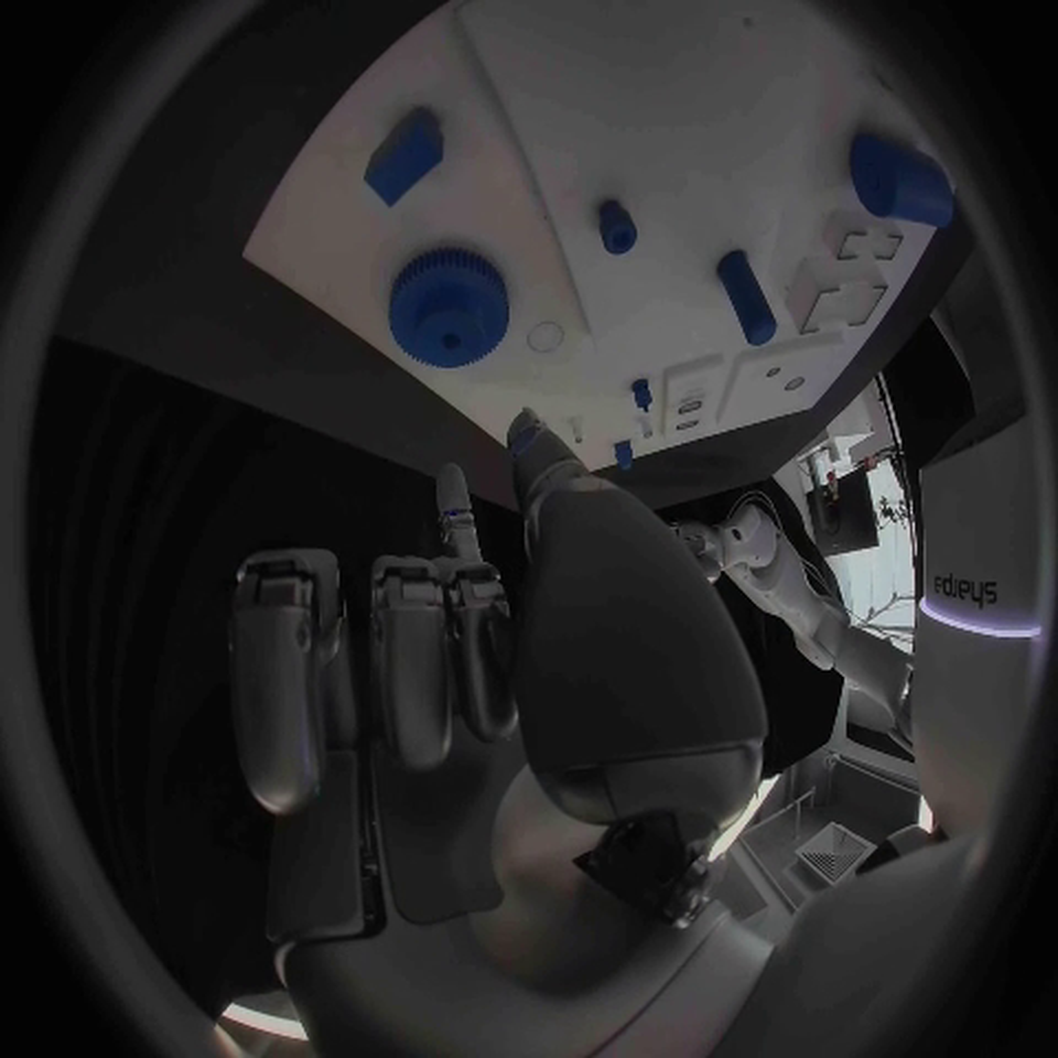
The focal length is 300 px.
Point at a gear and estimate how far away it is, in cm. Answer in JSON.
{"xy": [452, 300], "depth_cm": 11.6}
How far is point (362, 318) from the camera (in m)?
0.130
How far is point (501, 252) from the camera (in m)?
0.114
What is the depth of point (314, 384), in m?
0.167
